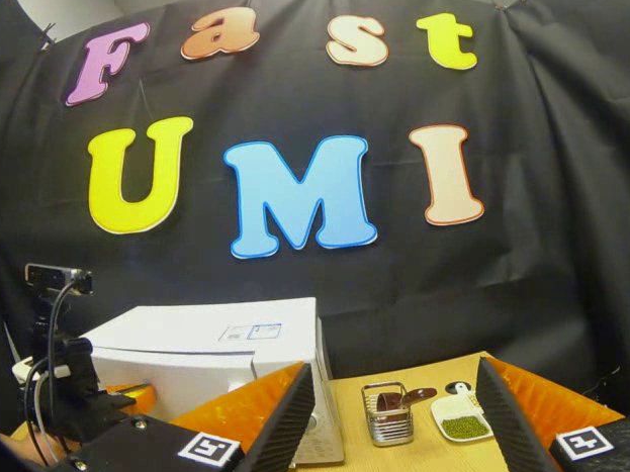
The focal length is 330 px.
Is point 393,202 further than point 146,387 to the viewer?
Yes

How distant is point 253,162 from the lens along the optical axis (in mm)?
739

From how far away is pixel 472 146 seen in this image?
2.471ft

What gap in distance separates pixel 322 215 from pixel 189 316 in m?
0.38

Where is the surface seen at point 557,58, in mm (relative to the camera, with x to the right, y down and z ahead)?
(665, -606, 611)

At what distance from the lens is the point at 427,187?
0.74 metres

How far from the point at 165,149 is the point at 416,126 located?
63.8 cm

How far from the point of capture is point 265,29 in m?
0.76

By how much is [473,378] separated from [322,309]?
15.01 inches

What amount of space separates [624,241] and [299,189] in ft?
2.62

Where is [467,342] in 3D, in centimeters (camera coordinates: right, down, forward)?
(37.2, 31.1, 71.3)

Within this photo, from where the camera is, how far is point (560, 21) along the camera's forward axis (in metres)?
0.55

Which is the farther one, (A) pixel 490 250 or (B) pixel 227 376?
(A) pixel 490 250

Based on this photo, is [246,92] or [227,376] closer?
[227,376]

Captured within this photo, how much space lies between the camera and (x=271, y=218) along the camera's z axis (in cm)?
73.7

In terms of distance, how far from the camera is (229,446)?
0.07 m

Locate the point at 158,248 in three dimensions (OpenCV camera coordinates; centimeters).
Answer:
(-38.0, 3.3, 71.7)

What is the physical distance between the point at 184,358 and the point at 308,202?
480mm

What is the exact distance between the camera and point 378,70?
0.77m

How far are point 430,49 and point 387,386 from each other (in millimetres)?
990

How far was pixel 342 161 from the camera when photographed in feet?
2.45
